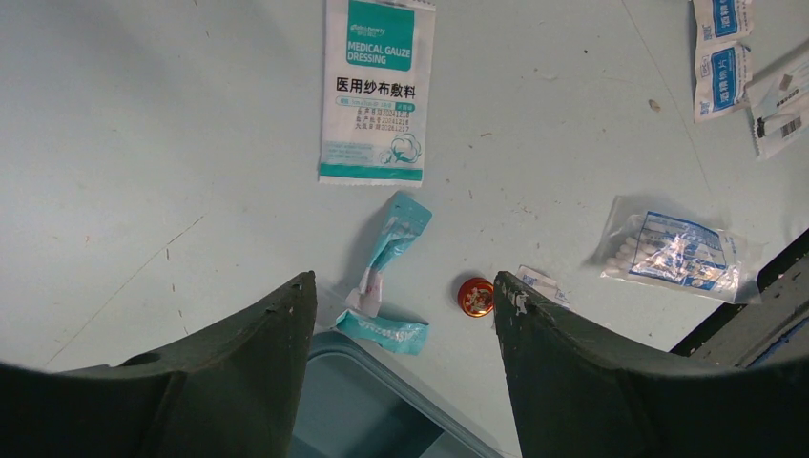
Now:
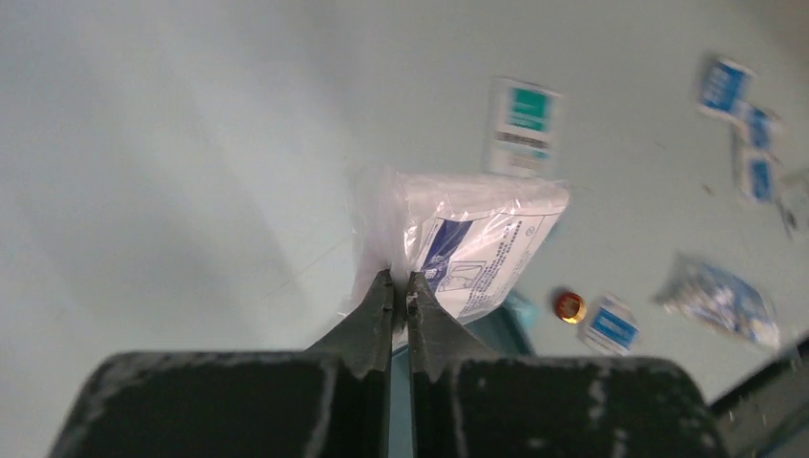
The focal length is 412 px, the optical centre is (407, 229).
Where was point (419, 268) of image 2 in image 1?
moved
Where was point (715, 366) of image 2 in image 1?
[664, 325]
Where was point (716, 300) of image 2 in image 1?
[665, 252]
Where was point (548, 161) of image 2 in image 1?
[420, 103]
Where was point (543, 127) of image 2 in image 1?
[405, 50]
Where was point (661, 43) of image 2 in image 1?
out of view
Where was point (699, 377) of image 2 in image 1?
[645, 340]
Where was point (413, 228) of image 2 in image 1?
moved
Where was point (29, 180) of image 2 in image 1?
out of view
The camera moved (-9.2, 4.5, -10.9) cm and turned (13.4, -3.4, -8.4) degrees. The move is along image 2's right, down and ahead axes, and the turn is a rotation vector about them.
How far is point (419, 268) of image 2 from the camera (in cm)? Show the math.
In image 1: it moved, so can't triangulate
Depth ~ 14.3 cm
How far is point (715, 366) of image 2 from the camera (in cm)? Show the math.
In image 1: (664, 325)
Lens distortion: small
Without the rotation = (664, 325) rotated by (-13.4, 3.4, 8.4) degrees = (701, 487)
Parallax in y = 487 - 366 = 121 px
Pixels from centre = 487 - 229 = 258 px
Depth = (focal length * move down - pixels from centre * move ahead) / parallax = (412 * 4.5 - 258 * (-10.9)) / 121 = (1854 - (-2812.2)) / 121 = 4666.2 / 121 = 38.6 cm
